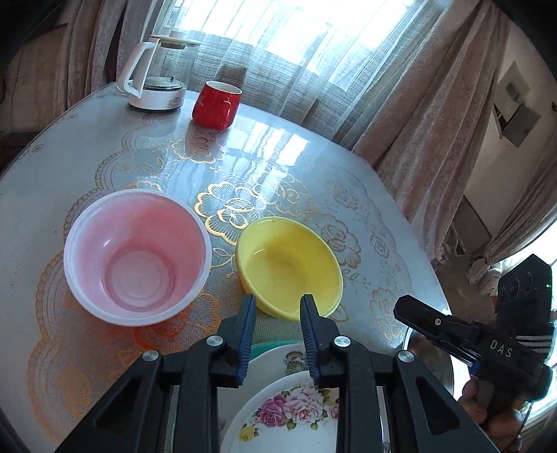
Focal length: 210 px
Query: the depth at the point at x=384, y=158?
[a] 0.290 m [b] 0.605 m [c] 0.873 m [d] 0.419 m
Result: c
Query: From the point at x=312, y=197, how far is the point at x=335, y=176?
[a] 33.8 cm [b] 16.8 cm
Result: b
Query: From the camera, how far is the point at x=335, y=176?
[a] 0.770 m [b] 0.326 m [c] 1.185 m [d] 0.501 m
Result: d
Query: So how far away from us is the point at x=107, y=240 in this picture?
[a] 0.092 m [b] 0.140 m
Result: b
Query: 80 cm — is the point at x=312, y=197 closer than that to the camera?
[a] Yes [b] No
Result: a
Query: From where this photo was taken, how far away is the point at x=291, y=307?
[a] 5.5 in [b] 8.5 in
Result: b
